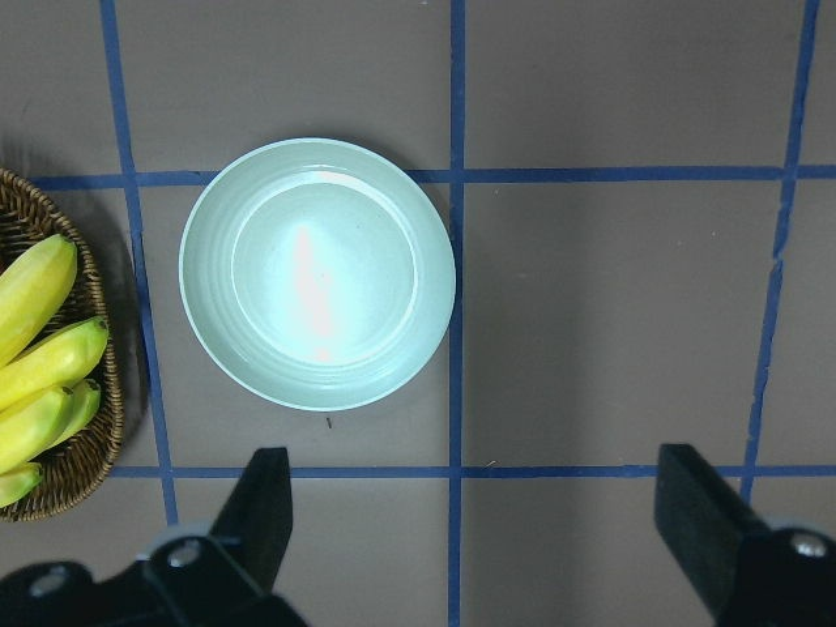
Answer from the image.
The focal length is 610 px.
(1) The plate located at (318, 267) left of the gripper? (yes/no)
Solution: Yes
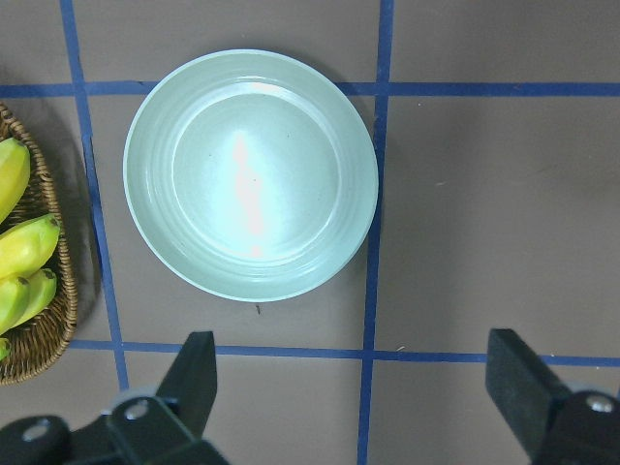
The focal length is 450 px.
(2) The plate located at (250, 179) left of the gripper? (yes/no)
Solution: Yes
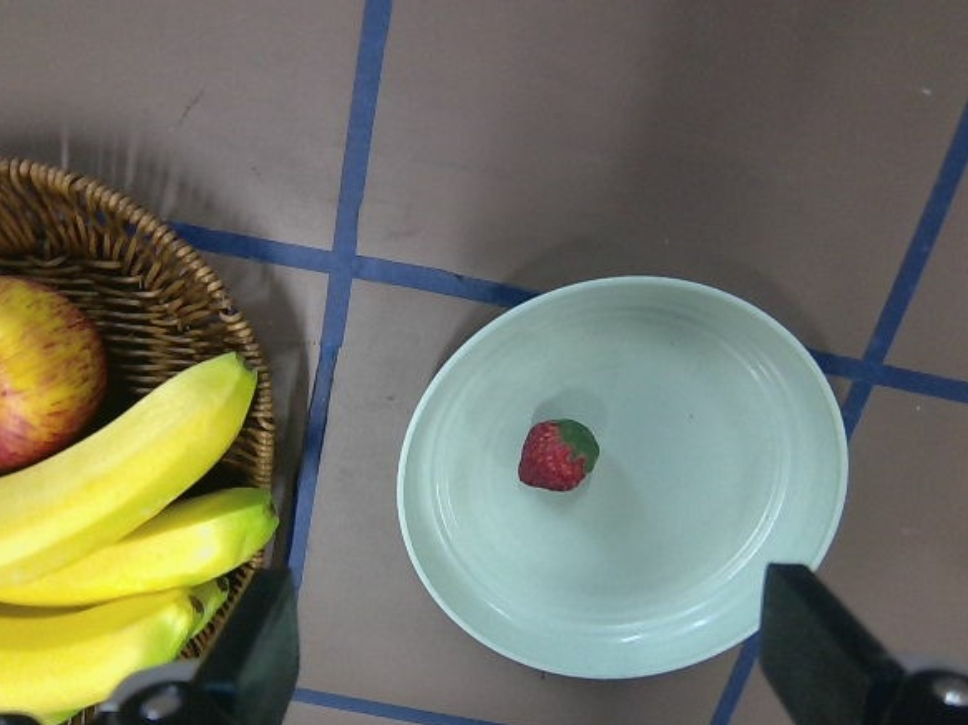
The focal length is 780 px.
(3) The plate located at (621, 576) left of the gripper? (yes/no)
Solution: No
